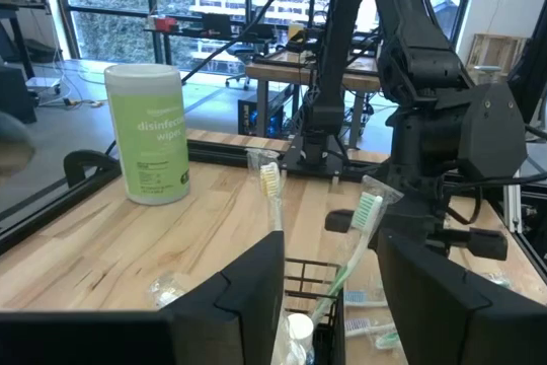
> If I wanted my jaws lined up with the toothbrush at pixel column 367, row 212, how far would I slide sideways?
Right 0.034 m
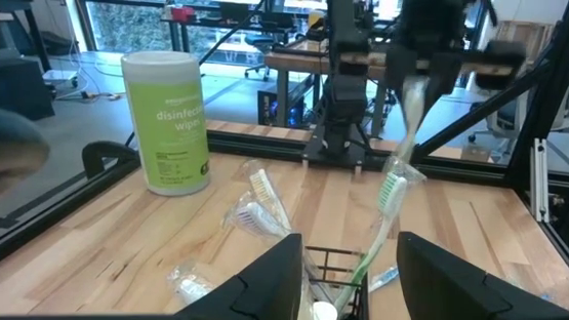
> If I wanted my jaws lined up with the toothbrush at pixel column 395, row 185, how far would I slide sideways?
Right 0.039 m
